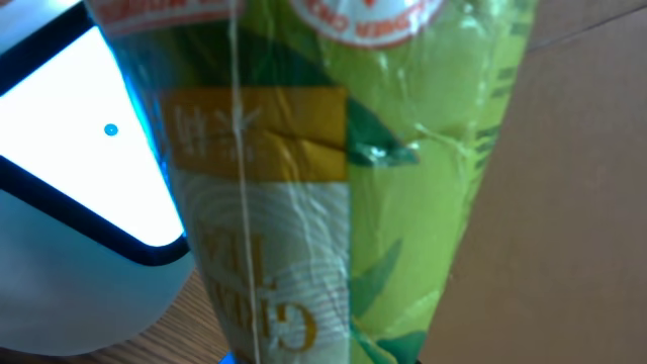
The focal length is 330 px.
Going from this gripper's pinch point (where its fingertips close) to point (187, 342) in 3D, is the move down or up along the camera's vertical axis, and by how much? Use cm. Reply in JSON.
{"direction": "down", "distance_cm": 5.3}

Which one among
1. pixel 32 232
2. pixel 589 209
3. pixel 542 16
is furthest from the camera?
pixel 589 209

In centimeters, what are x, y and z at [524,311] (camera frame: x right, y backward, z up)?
(20.5, -32.7, -13.3)

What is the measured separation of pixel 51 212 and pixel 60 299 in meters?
0.029

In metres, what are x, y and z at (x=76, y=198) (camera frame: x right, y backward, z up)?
(-0.067, -0.089, -0.005)

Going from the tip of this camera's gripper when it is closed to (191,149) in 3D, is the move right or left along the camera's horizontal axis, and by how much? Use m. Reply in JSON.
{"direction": "left", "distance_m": 0.018}

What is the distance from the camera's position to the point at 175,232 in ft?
0.365

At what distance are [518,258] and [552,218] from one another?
0.052 metres

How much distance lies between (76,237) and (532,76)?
0.225m

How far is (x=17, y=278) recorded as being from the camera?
0.087 metres

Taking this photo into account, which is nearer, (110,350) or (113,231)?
(113,231)

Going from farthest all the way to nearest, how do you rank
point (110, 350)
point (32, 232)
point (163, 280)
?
point (110, 350), point (163, 280), point (32, 232)

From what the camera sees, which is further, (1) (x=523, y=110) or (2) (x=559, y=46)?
(1) (x=523, y=110)

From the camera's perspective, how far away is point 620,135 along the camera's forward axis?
0.200 meters

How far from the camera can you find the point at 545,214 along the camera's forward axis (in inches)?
9.92

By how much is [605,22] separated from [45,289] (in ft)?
0.844

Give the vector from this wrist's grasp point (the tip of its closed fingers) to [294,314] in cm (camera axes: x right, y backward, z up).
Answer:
(-0.4, 4.5, 1.4)

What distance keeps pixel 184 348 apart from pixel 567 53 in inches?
10.25

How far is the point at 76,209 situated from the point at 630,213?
328 millimetres

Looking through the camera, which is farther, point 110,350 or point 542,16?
point 542,16

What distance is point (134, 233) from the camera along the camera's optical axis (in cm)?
10.0

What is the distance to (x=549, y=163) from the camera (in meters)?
0.222

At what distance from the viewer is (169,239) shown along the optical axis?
10.9 cm

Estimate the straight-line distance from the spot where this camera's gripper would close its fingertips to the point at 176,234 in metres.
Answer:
0.054

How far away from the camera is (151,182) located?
10.7cm

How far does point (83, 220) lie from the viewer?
0.089 m

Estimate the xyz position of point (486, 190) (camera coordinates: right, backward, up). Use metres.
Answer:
(0.125, -0.246, -0.008)
